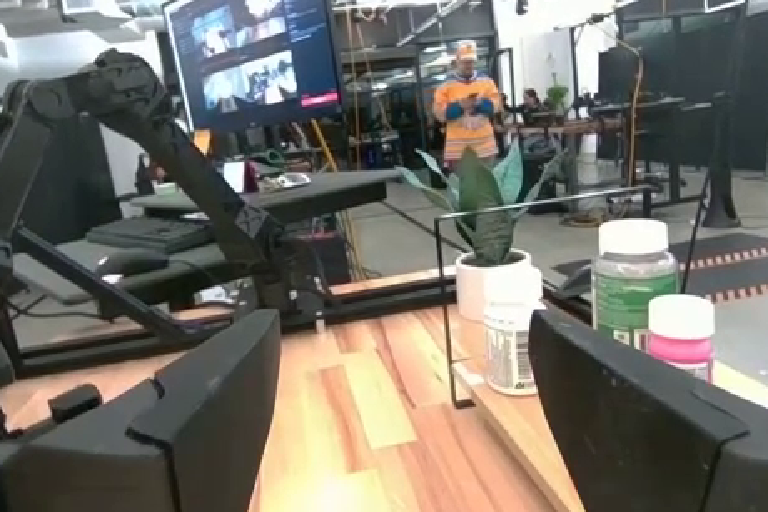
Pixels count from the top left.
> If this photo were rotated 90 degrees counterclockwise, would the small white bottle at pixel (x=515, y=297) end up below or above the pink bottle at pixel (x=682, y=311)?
Below.
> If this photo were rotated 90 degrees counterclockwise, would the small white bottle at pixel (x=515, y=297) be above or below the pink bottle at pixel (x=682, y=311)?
Below.
